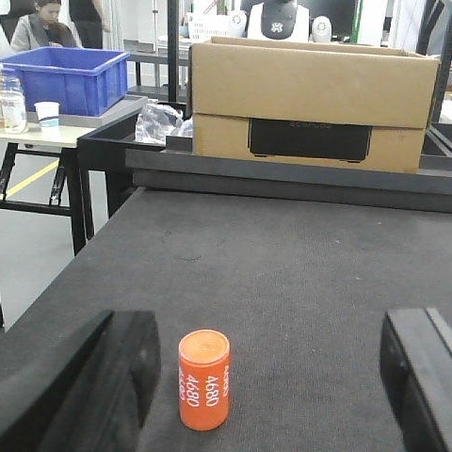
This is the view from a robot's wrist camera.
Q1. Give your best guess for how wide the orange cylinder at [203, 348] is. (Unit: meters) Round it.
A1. Roughly 0.04 meters.

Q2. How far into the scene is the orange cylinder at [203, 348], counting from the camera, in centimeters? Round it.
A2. Roughly 40 centimeters.

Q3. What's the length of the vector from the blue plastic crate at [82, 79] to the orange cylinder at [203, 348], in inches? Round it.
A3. Roughly 45 inches.

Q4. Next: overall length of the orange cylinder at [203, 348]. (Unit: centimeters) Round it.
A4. Roughly 9 centimeters.

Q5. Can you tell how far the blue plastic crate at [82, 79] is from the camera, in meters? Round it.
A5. Roughly 1.33 meters.

